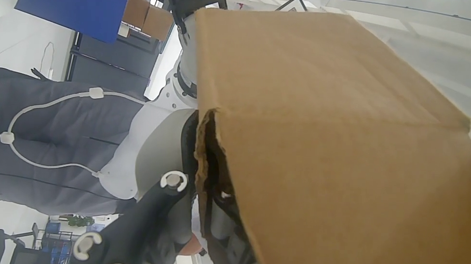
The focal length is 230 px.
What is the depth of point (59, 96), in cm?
75.0
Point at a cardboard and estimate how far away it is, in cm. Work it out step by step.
Position in the image: (154, 22)
Opposite edges: (140, 30), (153, 6)
Size in pixels = √((153 - 140)² + (30 - 6)²) = 27 px
True size ≈ 8.1 cm
Depth = focal length · true size / size in pixels = 230 · 8.1 / 27 = 69.0 cm
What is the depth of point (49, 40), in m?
2.771
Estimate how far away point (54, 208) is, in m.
0.700
